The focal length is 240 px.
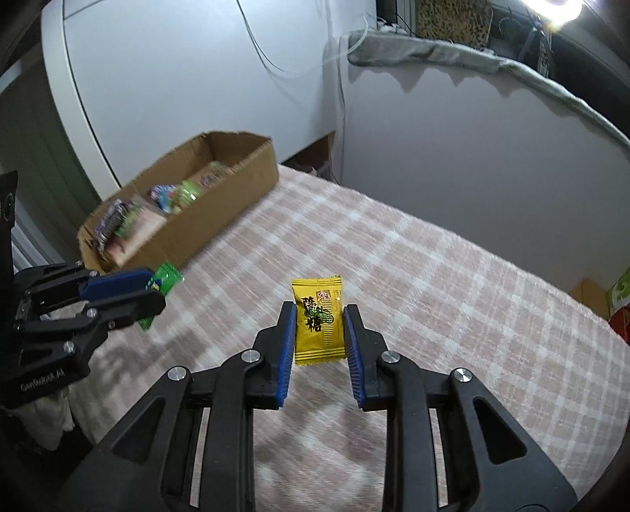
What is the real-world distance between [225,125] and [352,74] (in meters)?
0.386

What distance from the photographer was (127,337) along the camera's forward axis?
0.581 ft

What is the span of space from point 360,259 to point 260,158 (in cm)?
15.6

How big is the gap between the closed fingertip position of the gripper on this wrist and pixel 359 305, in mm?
70

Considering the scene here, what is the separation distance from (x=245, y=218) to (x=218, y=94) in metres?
0.297

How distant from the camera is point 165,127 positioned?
0.321 metres

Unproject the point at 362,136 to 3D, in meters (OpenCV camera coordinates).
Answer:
(0.140, -0.346, 0.673)

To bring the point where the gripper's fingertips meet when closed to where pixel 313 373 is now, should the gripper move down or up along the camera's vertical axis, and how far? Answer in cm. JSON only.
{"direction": "down", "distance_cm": 5.2}

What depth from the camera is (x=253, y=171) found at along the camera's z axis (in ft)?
0.839

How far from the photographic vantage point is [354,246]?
0.231 metres

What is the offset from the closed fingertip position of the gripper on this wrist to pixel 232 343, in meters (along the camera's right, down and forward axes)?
(-0.069, 0.038, 0.048)

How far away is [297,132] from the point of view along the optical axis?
0.595 meters

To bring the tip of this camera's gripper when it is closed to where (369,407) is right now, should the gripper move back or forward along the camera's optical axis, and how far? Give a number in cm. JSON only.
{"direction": "back", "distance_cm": 6.4}

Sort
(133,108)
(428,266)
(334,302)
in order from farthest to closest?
1. (133,108)
2. (428,266)
3. (334,302)

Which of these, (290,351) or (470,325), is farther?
(470,325)

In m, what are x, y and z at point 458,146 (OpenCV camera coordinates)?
(0.356, -0.261, 0.498)

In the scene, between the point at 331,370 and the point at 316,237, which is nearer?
the point at 331,370

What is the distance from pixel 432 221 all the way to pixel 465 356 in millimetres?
630

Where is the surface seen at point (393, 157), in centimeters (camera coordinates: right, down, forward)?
(22.4, -27.1, 65.5)

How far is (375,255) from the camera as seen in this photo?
8.71 inches

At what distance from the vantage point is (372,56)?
46.3 cm

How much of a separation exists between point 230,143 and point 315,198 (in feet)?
0.537

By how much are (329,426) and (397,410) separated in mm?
110

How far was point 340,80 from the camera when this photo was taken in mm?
575

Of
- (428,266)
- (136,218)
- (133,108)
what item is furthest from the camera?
(133,108)

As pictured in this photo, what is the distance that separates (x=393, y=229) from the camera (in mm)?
240

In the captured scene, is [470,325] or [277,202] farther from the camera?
[277,202]
